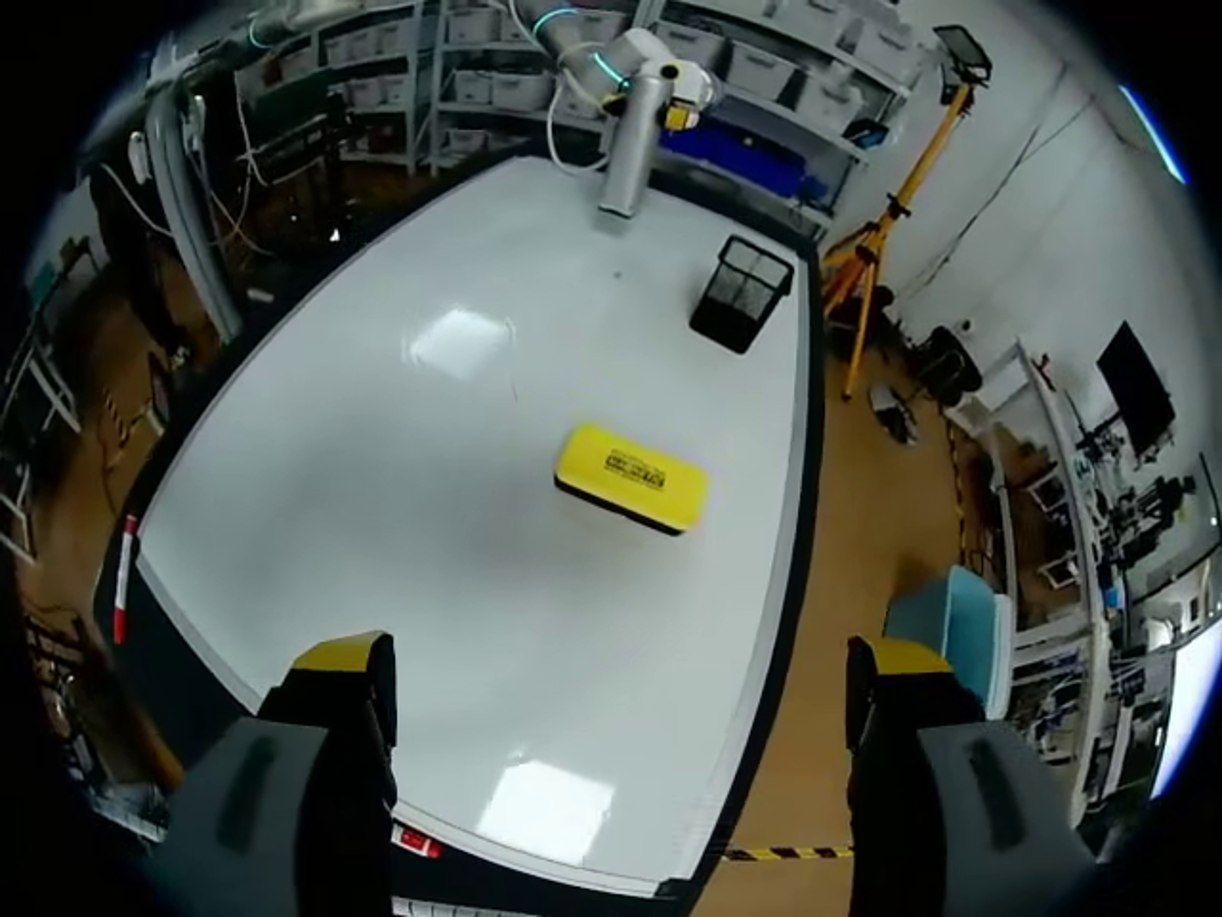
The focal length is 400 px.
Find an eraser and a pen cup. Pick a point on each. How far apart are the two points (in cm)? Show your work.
Eraser: at (631, 480), depth ≈ 29.2 cm
Pen cup: at (743, 291), depth ≈ 36.4 cm
Gap in the image plane ≈ 21.9 cm
Depth gap = 36.4 - 29.2 = 7.2 cm
Distance = sqrt(gap in the image plane^2 + depth gap^2) = sqrt(21.9^2 + 7.2^2) = 23.1 cm
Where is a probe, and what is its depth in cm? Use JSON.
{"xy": [629, 161], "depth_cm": 36.6}
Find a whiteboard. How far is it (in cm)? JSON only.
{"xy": [480, 344], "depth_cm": 35.4}
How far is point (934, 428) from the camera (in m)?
1.787
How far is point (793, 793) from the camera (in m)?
0.848
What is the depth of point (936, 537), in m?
1.424
